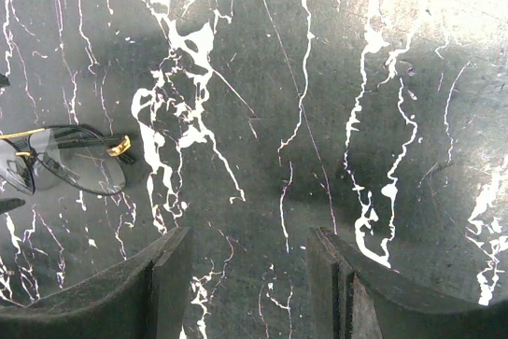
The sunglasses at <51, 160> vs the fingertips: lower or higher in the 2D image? The sunglasses at <51, 160> is higher in the 2D image.
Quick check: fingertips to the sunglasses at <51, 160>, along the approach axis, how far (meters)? 0.106 metres from the fingertips.
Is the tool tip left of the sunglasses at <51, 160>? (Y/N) N
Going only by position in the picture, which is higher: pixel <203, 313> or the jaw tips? The jaw tips are higher in the picture.
